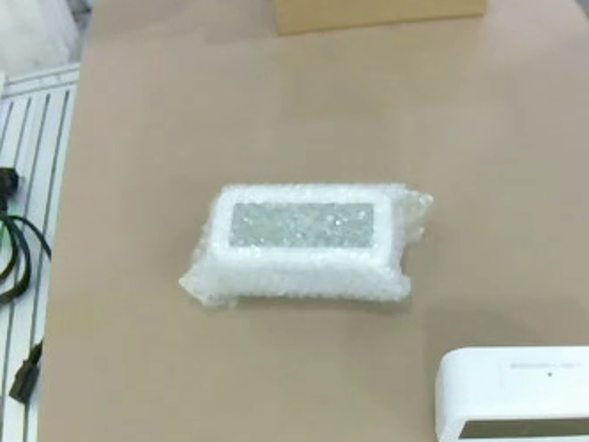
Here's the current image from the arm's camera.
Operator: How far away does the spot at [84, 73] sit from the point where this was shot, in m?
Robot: About 0.698 m from the camera.
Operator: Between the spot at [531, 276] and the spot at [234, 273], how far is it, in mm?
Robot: Around 241 mm, point to point.
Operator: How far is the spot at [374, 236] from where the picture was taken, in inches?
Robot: About 18.6 in from the camera.
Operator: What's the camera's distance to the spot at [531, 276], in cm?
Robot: Approximately 50.5 cm.
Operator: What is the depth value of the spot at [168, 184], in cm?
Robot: That's 59.0 cm.
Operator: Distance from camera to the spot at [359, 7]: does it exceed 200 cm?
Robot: No
